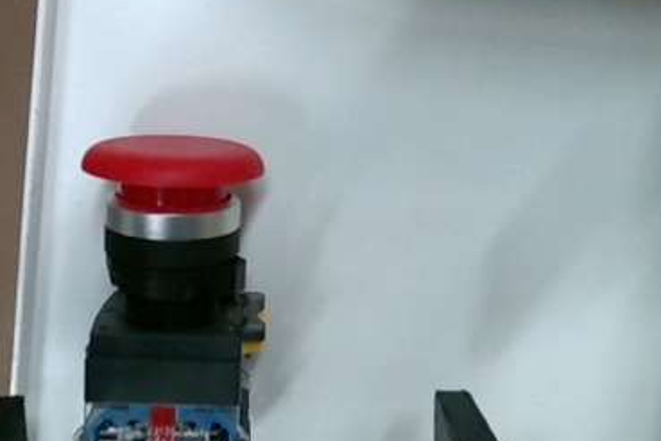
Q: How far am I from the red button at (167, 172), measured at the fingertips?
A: 6.1 cm
